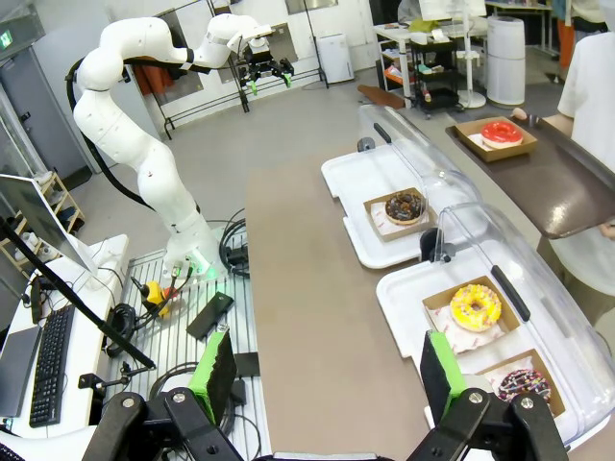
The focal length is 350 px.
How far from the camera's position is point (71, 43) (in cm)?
287.9

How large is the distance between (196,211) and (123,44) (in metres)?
0.51

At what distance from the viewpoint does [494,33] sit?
96.15 inches

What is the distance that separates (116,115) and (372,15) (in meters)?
4.12

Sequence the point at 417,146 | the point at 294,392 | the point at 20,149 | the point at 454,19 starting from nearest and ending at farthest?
the point at 294,392 < the point at 417,146 < the point at 454,19 < the point at 20,149

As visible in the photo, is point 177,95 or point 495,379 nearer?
point 495,379

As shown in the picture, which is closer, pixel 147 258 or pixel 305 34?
pixel 147 258

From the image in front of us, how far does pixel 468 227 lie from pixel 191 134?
12.762 feet

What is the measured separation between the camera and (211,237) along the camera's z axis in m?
1.06

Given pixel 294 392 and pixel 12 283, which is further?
pixel 12 283

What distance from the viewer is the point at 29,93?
3212 mm

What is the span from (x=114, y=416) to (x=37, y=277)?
4.665 ft

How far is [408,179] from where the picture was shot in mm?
925

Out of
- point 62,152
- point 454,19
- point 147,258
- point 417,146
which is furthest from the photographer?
point 62,152

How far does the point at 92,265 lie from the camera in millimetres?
945

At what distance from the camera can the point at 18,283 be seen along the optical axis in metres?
2.29

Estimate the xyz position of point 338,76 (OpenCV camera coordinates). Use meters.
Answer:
(0.381, -2.025, 4.021)

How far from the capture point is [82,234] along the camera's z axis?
293.9 cm

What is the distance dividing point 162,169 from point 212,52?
391 millimetres

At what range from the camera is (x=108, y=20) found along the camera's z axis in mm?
2870

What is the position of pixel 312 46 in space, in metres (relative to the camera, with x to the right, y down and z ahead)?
(0.057, -2.392, 3.892)

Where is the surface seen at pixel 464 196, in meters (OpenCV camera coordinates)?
(0.274, -0.074, 0.567)

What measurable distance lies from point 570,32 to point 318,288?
4286mm
